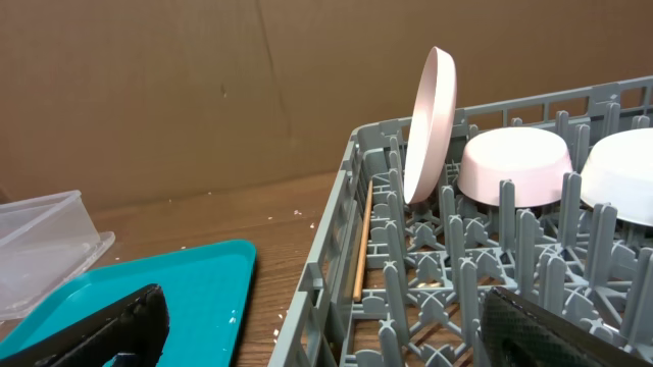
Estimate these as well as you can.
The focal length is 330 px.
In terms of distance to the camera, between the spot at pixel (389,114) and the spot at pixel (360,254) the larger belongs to the spot at pixel (389,114).
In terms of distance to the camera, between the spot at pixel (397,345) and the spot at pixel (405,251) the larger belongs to the spot at pixel (405,251).
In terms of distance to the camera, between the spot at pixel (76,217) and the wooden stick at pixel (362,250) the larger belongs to the spot at pixel (76,217).
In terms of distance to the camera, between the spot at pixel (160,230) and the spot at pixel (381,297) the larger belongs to the spot at pixel (160,230).
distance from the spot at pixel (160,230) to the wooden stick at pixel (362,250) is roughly 41.1 centimetres
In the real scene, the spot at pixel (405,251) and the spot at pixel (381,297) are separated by 6.8 centimetres, point to point.
